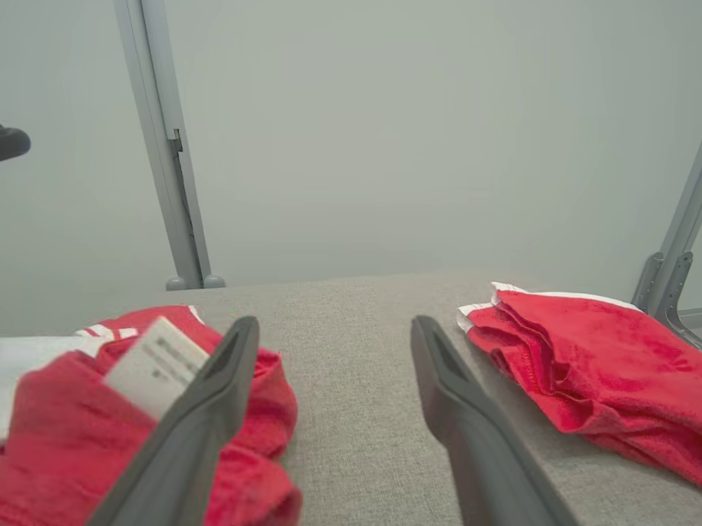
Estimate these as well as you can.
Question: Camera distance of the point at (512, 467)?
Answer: 63 mm

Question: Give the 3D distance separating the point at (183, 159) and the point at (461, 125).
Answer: 479 mm

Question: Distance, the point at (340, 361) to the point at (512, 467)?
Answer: 218 mm

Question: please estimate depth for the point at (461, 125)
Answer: 693 mm

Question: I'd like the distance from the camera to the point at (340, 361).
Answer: 275 mm

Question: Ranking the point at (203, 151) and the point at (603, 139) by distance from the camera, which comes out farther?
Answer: The point at (603, 139)

